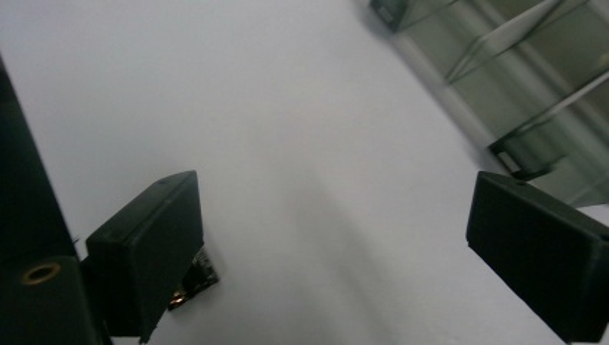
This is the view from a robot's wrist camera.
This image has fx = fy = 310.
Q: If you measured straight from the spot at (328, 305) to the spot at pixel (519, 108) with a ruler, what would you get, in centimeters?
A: around 13.8 cm
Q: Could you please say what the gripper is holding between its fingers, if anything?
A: Nothing, as far as can be seen.
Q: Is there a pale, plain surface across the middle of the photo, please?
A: Yes, a pale, plain surface fills the middle of the photo.
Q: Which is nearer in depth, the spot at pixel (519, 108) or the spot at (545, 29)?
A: the spot at pixel (519, 108)
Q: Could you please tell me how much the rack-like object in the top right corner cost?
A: Sorry, the photo can't show that.
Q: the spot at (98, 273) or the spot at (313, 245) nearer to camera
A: the spot at (98, 273)
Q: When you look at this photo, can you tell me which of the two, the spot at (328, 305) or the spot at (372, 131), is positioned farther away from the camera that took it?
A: the spot at (372, 131)
